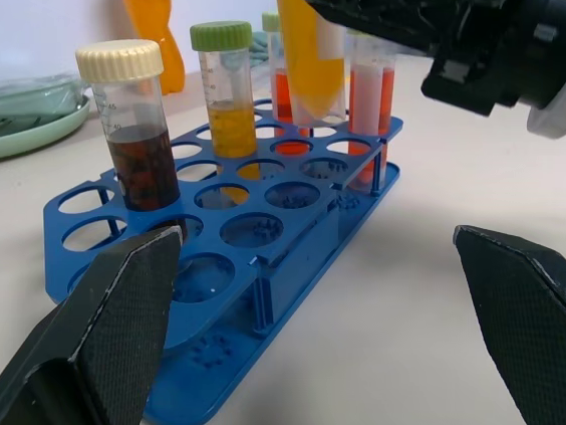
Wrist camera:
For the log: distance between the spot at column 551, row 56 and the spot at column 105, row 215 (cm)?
about 19.7cm
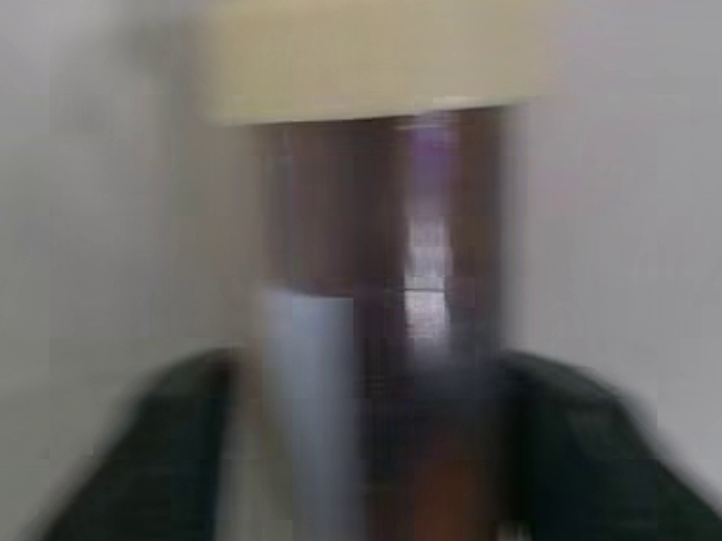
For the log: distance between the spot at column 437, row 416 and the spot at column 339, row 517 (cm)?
about 1.6cm
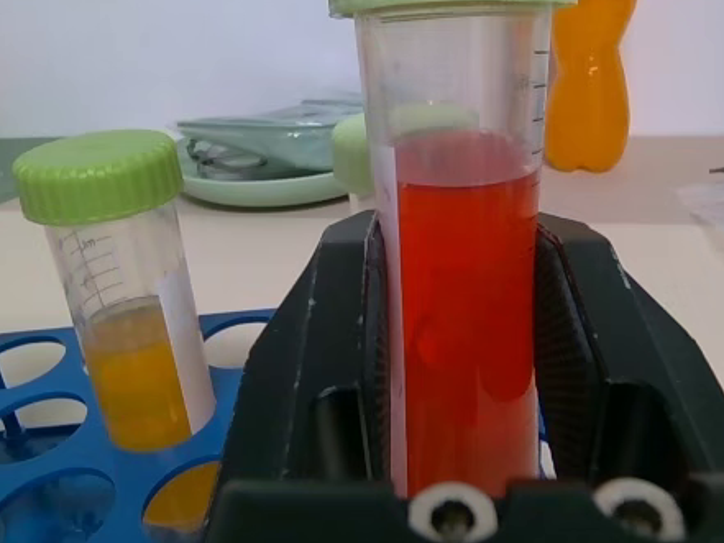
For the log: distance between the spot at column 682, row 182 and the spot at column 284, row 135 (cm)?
about 27.0cm
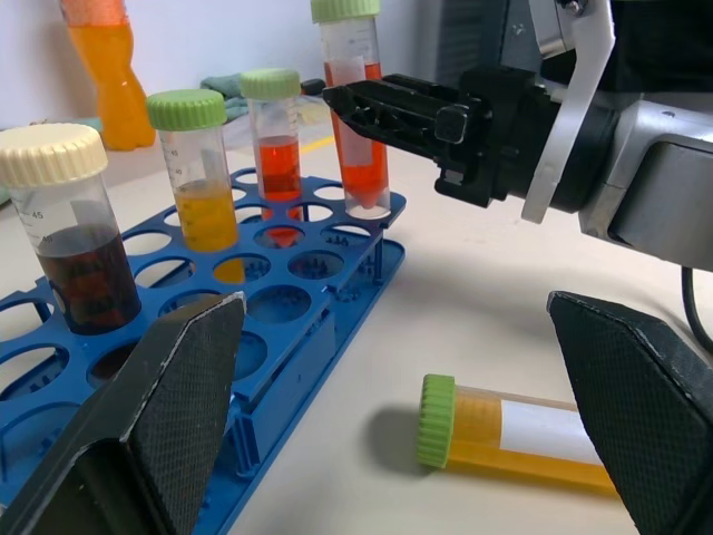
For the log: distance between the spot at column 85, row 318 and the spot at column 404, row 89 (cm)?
about 17.0cm
